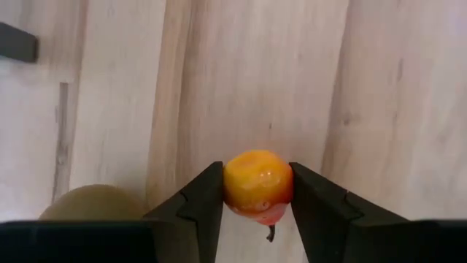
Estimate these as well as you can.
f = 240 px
### The tiny orange-red fruit — how wide is it in reality? Tell me briefly.
It's about 28 mm across.

### Compute the depth of the tiny orange-red fruit in camera coordinates. Tell me briefly.
Its depth is about 86 mm.

